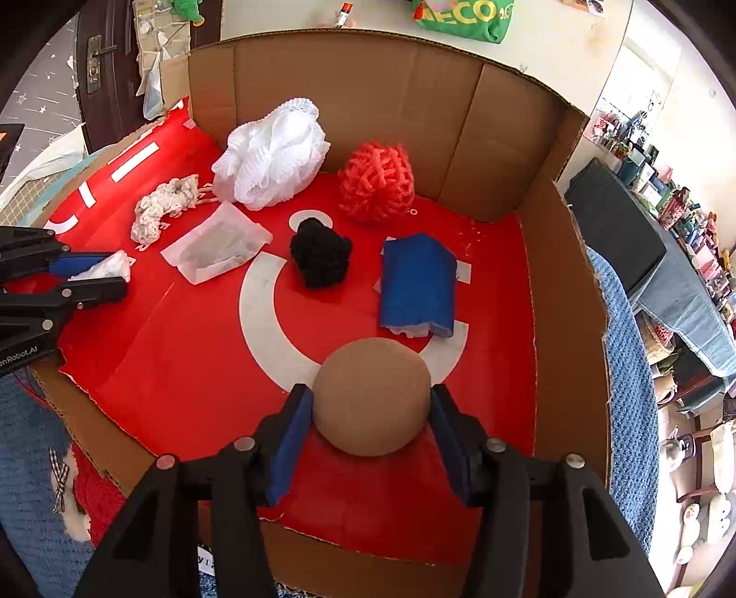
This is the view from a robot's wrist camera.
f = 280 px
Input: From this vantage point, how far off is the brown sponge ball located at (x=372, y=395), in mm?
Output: About 113mm
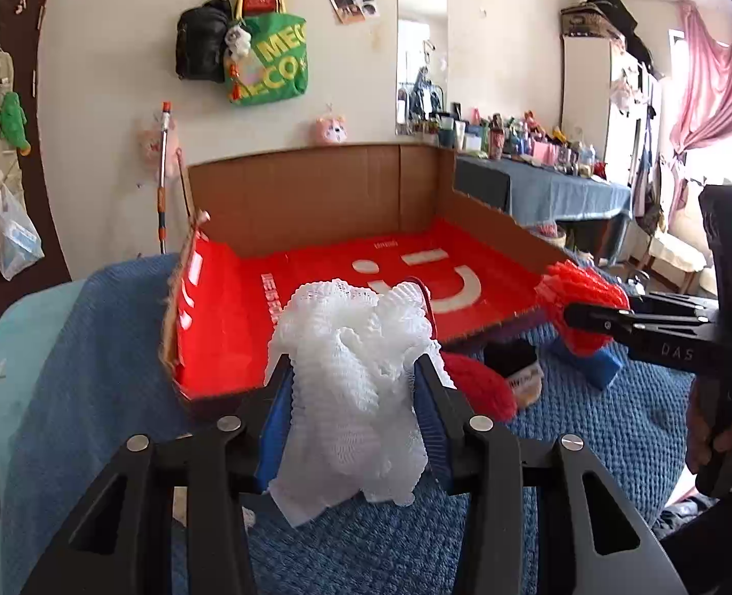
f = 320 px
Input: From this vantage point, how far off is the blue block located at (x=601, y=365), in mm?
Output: About 223mm
